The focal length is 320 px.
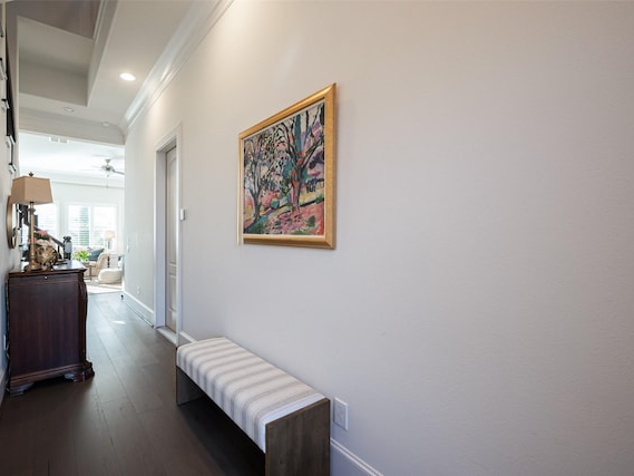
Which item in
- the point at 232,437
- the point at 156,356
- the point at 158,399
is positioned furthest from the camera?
the point at 156,356

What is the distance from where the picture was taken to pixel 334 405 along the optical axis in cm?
159

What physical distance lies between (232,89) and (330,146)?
135 centimetres

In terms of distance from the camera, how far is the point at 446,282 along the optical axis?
1.14m

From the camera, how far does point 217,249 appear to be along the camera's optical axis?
2.69 meters

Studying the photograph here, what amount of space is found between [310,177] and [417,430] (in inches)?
48.1

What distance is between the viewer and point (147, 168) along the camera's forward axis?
4.48 meters

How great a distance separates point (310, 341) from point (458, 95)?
52.6 inches

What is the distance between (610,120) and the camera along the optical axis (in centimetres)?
81

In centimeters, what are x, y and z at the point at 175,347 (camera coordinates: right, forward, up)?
(-154, 350, -118)

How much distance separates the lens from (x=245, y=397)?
152 centimetres

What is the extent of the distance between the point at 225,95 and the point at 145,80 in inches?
83.9

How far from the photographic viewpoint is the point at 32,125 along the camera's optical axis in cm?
487

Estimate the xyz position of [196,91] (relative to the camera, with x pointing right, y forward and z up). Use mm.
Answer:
(-1136, 3045, 1377)

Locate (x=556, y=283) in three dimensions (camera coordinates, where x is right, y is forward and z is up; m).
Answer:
(0.66, 0.90, -0.13)

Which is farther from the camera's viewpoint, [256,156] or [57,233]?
[57,233]

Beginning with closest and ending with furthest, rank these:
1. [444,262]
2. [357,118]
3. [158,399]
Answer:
[444,262] → [357,118] → [158,399]

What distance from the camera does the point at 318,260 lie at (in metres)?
1.70

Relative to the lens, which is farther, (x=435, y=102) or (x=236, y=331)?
(x=236, y=331)

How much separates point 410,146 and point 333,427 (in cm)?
137

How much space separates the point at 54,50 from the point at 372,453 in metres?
5.34

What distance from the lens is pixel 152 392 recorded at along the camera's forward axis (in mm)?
2495

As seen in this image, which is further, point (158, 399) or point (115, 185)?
point (115, 185)
